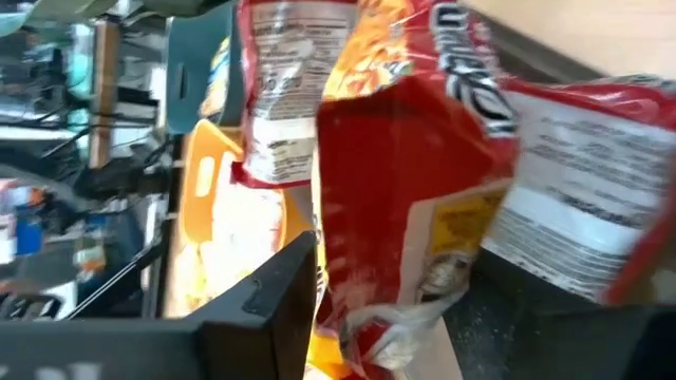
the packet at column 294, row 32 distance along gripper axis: 8.0cm.
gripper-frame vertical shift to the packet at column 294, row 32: Up: 6.9cm.
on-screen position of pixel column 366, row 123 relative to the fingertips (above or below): Above.
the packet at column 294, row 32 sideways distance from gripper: Left: 3.1cm.
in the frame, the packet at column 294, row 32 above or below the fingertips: Above.
